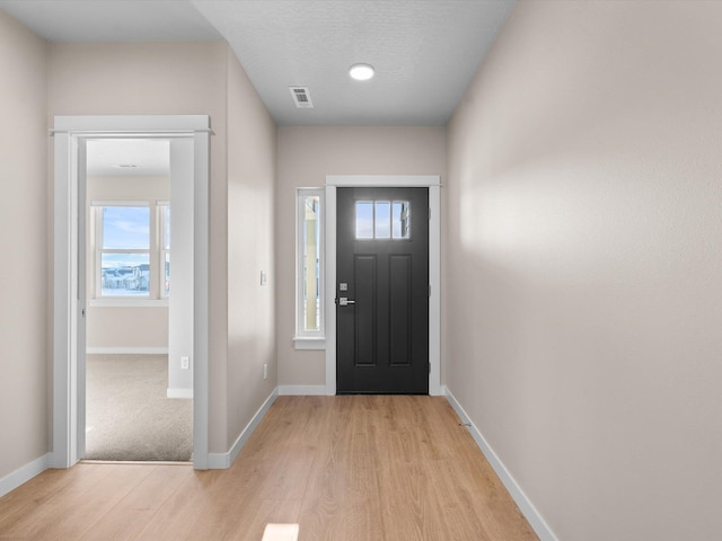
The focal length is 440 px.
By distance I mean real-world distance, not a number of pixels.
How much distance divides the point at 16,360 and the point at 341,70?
2.63 meters

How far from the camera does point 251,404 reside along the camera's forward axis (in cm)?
319

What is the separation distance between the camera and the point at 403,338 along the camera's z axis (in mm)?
4195

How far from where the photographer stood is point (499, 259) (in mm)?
2570

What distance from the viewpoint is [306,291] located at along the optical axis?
4.30 metres

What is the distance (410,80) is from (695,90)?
239cm

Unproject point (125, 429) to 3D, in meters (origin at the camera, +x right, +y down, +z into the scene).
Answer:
(-1.75, 1.19, 3.25)

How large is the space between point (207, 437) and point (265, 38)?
239 cm

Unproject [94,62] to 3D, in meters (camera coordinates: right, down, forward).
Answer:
(-1.61, -1.26, 2.65)

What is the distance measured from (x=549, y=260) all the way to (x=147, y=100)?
2440 millimetres

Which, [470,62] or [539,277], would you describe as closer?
[539,277]

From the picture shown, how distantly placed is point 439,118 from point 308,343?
2.41 metres

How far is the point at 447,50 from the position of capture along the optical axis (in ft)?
8.99

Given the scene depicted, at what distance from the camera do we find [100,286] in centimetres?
647

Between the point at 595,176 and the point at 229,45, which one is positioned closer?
the point at 595,176

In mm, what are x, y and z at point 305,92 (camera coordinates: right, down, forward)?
(-431, -1373, 3385)

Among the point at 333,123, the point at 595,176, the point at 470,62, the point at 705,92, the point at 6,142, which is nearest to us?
the point at 705,92

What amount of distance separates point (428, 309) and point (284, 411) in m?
1.60

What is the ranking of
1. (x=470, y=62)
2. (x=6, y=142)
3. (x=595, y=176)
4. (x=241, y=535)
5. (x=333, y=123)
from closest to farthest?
(x=595, y=176) → (x=241, y=535) → (x=6, y=142) → (x=470, y=62) → (x=333, y=123)

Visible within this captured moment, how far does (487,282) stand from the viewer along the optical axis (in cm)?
280

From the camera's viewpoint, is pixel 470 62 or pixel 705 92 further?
pixel 470 62

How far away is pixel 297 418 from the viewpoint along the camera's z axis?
3486 mm

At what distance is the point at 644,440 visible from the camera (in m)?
1.23
